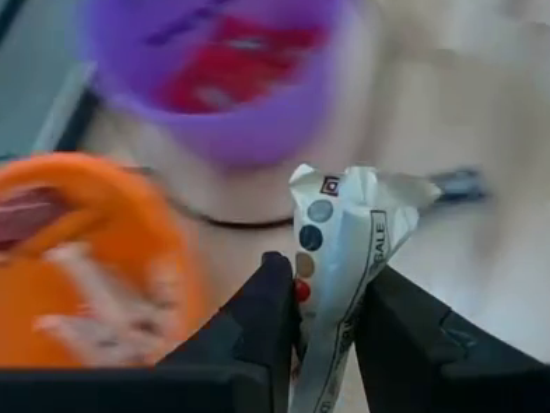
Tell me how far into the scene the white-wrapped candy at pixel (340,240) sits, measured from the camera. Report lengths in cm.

About 8.2 cm.

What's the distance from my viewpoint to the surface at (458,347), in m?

About 0.063 m.

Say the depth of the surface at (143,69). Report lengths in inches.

About 14.0 in.

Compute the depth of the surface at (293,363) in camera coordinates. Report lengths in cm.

About 8.8 cm.

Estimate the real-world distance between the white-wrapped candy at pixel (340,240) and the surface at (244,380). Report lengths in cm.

About 4.6 cm.

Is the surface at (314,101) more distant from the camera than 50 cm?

No.

